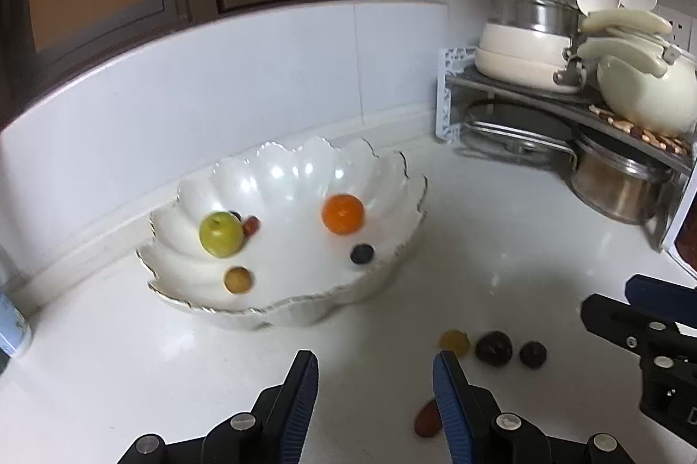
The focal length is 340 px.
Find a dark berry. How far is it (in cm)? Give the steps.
Position in the image: (495, 347)
Edge pixels: (487, 363), (502, 332)
Size in pixels = sqrt((502 - 487)^2 + (363 - 332)^2) = 34 px
Physical size ≈ 2.5 cm
Depth = focal length * physical size / size in pixels = 340 * 2.5 / 34 = 25.0 cm
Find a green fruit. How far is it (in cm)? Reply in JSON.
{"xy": [220, 232], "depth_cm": 31.0}
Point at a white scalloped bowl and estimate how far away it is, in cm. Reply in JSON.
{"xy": [302, 266], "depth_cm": 32.3}
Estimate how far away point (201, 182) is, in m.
0.35
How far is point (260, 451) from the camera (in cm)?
6.9
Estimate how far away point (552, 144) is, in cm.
39.4
